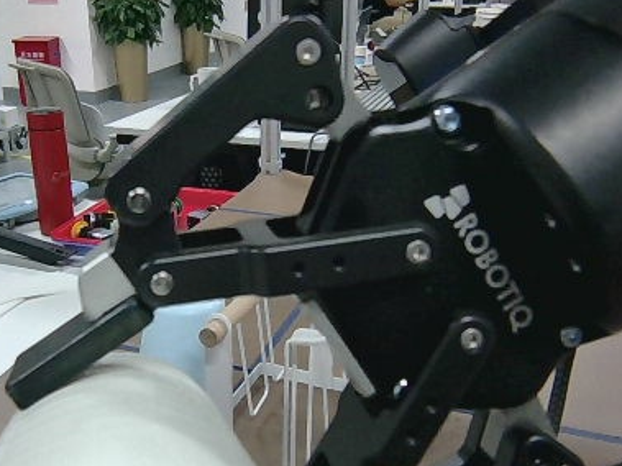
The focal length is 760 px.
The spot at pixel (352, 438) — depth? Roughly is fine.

0.19 m

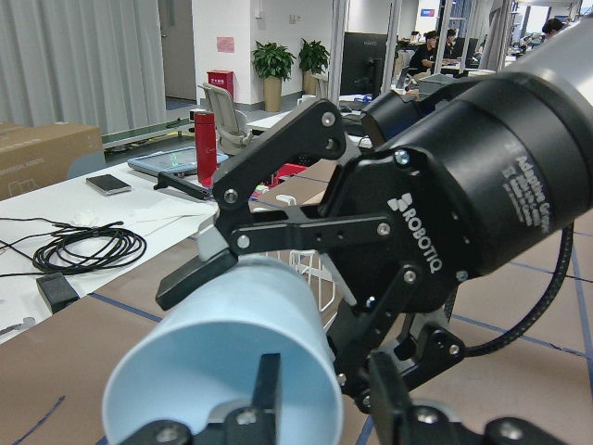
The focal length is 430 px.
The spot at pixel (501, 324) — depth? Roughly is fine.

0.67 m

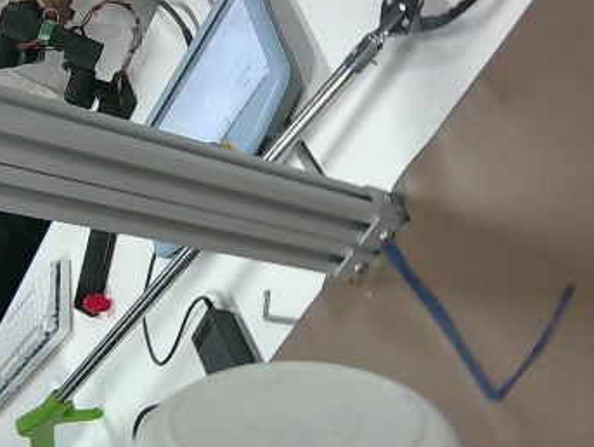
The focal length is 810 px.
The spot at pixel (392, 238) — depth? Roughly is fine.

0.56 m

